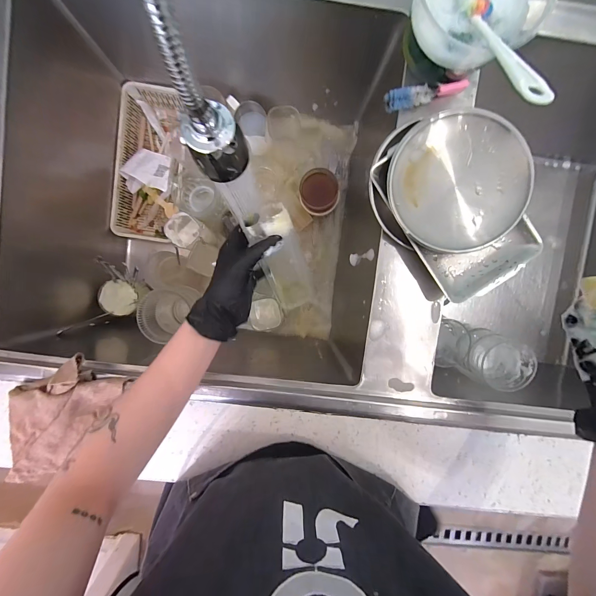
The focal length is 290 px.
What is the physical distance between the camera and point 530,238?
368 millimetres

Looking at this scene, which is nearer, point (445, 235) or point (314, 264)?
point (445, 235)

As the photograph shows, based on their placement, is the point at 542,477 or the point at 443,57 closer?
the point at 443,57

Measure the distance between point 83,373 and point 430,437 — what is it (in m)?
0.47

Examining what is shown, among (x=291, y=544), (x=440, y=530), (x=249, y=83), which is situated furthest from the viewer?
(x=440, y=530)

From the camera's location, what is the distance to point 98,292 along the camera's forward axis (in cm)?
56.9

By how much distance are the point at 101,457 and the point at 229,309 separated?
179 mm

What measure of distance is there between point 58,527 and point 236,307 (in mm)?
230

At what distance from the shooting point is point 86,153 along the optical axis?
68.1 centimetres

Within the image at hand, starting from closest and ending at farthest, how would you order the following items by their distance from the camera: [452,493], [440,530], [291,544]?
[291,544], [452,493], [440,530]

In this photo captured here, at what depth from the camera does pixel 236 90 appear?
0.58 metres

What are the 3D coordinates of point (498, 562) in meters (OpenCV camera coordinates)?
(0.824, 1.086, 1.188)

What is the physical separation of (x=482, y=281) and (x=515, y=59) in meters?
0.23

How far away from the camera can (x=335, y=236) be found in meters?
0.67

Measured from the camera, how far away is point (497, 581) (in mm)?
1180

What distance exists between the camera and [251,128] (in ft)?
1.95

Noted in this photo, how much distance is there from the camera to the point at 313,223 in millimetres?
661

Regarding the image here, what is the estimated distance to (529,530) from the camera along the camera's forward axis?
116.8 centimetres

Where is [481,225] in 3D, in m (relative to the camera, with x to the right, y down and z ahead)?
(0.228, -0.090, 0.361)

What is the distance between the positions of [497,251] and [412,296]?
0.392ft

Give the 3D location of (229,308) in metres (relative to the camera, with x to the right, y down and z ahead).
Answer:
(-0.080, 0.012, 0.337)

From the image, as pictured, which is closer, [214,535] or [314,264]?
[214,535]

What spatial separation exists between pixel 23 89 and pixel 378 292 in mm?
726
